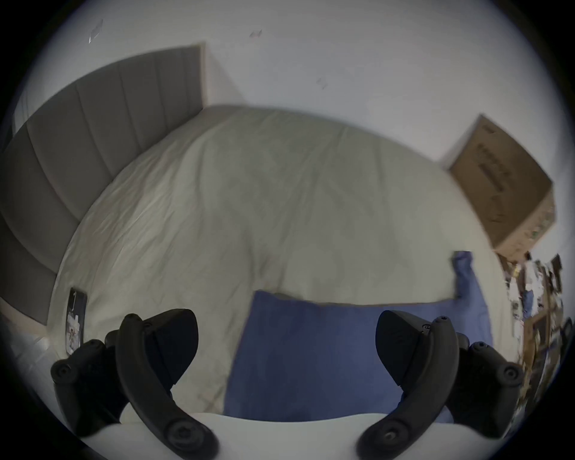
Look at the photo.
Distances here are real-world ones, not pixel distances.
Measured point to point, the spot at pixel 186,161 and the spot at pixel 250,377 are 45.7 cm apart.
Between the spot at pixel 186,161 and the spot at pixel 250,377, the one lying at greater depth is the spot at pixel 186,161.
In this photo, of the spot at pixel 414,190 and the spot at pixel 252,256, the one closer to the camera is the spot at pixel 252,256.
